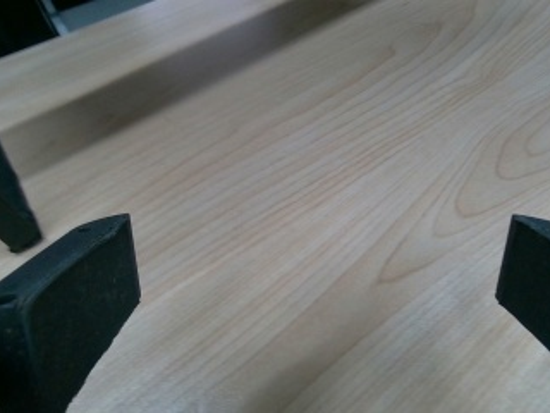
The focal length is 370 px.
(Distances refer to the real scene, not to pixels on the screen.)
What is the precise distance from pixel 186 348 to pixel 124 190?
11.3cm

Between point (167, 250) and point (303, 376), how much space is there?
90 mm

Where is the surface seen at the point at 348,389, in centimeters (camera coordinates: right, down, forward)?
(2.5, 6.3, 12.8)

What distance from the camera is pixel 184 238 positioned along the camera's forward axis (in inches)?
7.43

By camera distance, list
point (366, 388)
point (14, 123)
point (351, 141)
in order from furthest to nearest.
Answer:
point (14, 123) > point (351, 141) > point (366, 388)

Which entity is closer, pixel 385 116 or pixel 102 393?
pixel 102 393

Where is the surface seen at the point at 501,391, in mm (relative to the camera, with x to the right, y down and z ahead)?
(74, 60, 120)

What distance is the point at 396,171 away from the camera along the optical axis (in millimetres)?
198

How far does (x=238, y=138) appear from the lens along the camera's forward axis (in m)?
0.241

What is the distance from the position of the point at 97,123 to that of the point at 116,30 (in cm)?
20.7

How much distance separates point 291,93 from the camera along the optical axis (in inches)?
10.54

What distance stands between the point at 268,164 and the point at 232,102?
0.079 m

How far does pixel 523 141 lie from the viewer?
0.654ft

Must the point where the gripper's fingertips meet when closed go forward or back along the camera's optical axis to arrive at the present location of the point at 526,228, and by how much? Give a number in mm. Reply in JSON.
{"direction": "back", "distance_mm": 33}

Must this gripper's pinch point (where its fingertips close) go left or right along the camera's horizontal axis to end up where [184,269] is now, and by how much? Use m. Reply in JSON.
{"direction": "left", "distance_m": 0.053}

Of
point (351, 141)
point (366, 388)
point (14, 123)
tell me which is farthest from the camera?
point (14, 123)

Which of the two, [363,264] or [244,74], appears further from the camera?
[244,74]

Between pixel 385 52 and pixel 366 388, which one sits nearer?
pixel 366 388

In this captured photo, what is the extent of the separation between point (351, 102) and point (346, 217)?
102 millimetres

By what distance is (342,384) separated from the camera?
12.9cm

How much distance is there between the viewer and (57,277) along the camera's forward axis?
65 millimetres

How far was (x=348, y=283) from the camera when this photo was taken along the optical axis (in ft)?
0.514

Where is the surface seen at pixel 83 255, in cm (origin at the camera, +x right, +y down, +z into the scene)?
(-3.7, 0.9, 7.2)

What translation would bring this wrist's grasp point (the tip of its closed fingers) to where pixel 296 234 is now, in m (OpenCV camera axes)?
(0.000, 0.006, 0.065)

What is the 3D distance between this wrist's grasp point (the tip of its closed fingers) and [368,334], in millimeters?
55

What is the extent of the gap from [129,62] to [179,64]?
5.7 cm

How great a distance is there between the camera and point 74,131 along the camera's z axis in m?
0.279
